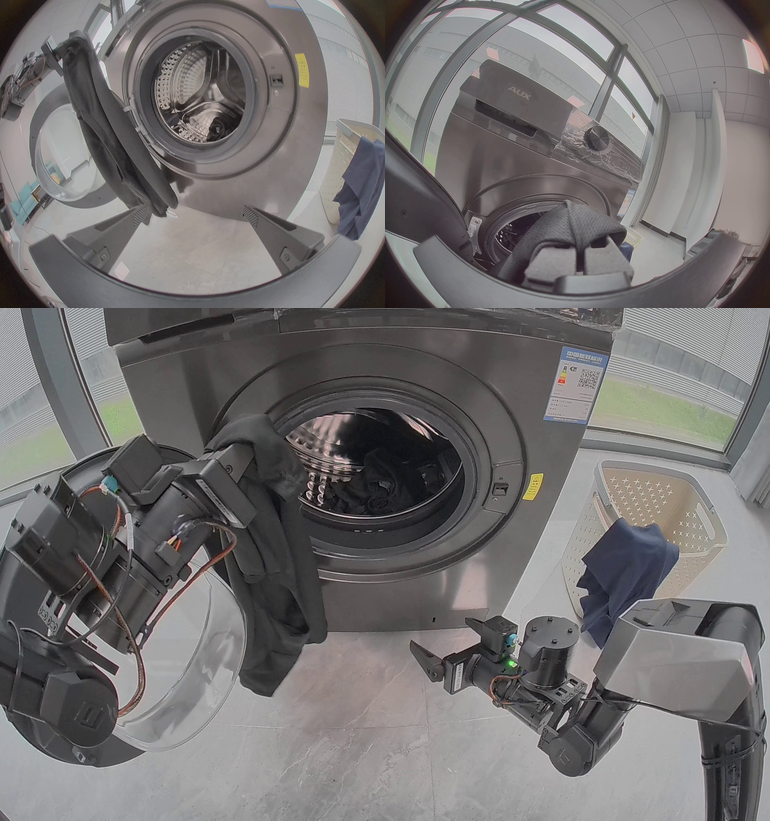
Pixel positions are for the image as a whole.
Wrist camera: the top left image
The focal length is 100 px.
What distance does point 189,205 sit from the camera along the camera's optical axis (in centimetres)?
44.7

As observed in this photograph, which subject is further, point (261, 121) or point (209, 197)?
point (209, 197)

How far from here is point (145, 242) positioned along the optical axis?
13.80 inches

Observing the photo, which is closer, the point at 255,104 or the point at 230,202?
the point at 255,104

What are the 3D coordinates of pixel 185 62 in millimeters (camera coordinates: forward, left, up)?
(403, 35, 443)

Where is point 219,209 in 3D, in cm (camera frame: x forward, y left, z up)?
(35.8, -10.0, -21.3)

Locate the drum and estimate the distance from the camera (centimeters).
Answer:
[192, 79], 43.8 centimeters

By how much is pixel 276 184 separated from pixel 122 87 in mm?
531

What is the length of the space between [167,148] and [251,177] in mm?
249

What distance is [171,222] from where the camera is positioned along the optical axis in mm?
429

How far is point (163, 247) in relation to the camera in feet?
1.068

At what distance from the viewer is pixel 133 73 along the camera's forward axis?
0.753 feet

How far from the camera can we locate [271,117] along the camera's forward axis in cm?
14.8

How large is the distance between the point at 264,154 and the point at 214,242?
14.04 inches

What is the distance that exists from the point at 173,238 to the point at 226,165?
15.06 inches

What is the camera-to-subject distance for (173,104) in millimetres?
559

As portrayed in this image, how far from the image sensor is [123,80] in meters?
0.253

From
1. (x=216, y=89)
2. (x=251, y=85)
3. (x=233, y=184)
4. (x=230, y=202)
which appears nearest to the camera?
(x=251, y=85)
